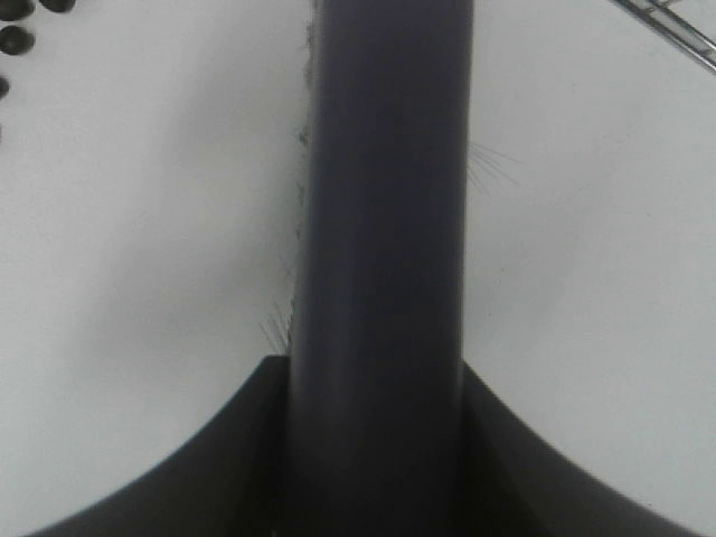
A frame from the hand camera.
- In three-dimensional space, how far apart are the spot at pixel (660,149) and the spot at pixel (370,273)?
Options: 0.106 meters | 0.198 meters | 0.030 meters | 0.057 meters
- 0.198 meters
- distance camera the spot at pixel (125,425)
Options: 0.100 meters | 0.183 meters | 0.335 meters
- 0.183 meters
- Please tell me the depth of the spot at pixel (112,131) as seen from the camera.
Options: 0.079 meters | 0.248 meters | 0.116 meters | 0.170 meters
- 0.170 meters
